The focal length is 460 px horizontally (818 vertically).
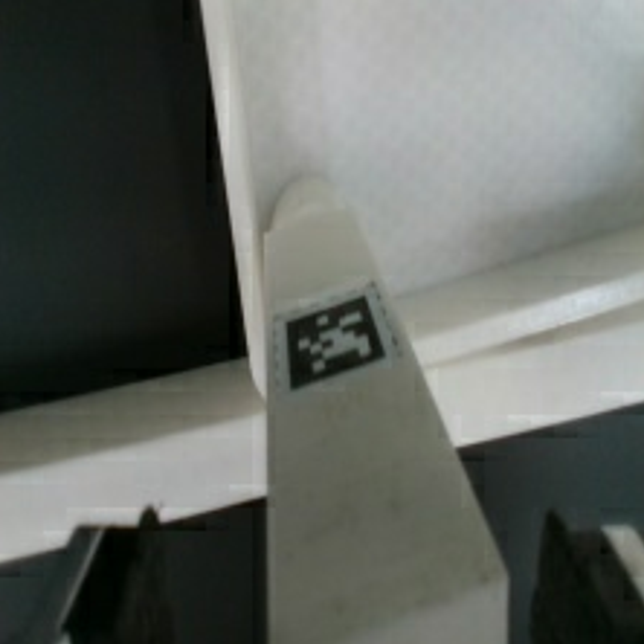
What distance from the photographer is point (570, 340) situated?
174 mm

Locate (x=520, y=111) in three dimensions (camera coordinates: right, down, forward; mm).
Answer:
(78, -46, 179)

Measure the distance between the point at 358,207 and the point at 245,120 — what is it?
4.8 centimetres

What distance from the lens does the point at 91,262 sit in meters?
0.180

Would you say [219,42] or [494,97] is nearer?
[219,42]

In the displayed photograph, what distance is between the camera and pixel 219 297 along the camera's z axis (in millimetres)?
187

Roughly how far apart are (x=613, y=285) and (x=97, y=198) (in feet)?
0.645

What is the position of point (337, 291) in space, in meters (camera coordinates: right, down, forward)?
(0.004, -0.004, 0.119)

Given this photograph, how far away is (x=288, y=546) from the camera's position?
0.069 meters

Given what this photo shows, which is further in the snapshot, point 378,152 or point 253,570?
point 253,570

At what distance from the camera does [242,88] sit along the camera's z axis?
16.9 cm

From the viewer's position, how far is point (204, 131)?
17.3cm

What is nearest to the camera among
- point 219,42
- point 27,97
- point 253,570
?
point 219,42

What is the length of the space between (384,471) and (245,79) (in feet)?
0.394

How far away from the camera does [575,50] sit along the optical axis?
17.5 centimetres

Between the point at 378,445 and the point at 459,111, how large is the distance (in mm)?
122

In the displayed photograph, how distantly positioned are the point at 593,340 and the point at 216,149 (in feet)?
0.490

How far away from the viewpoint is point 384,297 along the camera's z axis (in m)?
0.112

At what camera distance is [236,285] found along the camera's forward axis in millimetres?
187

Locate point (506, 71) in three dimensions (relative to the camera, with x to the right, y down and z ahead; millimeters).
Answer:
(71, -54, 175)

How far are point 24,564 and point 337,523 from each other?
19.7 cm

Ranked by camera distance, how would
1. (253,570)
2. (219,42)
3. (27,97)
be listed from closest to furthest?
(219,42)
(27,97)
(253,570)

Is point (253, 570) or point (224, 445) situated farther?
point (253, 570)
